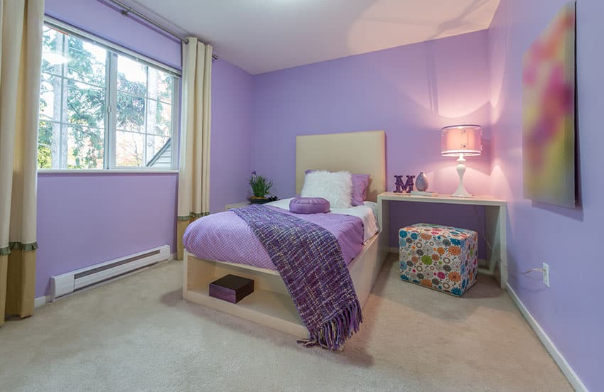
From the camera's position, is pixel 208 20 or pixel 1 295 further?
pixel 208 20

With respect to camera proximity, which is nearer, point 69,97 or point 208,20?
point 69,97

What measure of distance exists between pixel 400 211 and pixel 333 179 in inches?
36.9

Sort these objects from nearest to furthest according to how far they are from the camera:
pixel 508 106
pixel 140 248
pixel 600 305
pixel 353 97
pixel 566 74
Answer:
pixel 600 305 → pixel 566 74 → pixel 508 106 → pixel 140 248 → pixel 353 97

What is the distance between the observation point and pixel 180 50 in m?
2.78

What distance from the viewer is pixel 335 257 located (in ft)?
4.60

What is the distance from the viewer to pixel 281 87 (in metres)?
3.67

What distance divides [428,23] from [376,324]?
9.11 ft

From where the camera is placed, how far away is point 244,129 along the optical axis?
12.2 ft

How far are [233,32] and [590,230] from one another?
3.16 m

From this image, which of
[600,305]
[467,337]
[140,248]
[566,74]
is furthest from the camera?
[140,248]

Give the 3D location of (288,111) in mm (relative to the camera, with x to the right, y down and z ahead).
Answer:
(-197, -1207, 3631)

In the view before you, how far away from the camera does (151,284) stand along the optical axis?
2.10m

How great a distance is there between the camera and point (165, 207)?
2688 mm

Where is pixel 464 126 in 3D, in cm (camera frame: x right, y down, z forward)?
(150, -64, 235)

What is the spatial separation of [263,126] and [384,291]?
2811mm

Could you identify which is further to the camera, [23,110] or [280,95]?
[280,95]

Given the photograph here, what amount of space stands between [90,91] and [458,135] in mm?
3246

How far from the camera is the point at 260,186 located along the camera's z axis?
3527 millimetres

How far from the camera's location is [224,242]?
5.31 ft

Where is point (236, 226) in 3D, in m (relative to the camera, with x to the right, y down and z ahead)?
(-0.42, 0.19, 1.65)

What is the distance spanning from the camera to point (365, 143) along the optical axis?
10.0 feet

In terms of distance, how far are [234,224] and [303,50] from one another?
246 centimetres
